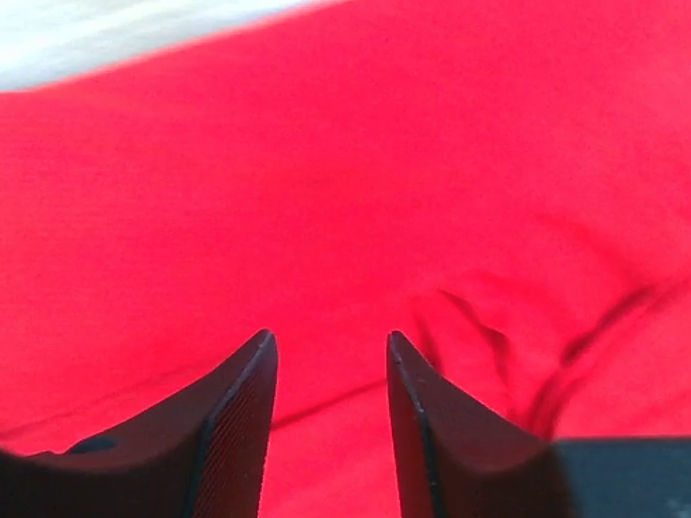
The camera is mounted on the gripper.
Q: Which one is closer up, the spot at 542,64 or the spot at 186,468?
A: Comparing how far the spot at 542,64 and the spot at 186,468 are from the camera, the nearer is the spot at 186,468.
Q: How far back from the lens is the spot at 434,418? Measure in m.
A: The camera is separated from the spot at 434,418 by 0.085 m.
Q: What distance separates the spot at 546,191 from the camera? Measure in m.
A: Relative to the camera, the spot at 546,191 sits at a depth of 0.225 m.
Q: Estimate how far the spot at 374,223 lies from the spot at 18,137 in the physical scene. Measure in m.
A: distance from the spot at 18,137 to the spot at 374,223 is roughly 0.121 m
Q: How far back from the lens is the spot at 18,137? Measure in m.
A: In camera coordinates, the spot at 18,137 has a depth of 0.170 m.
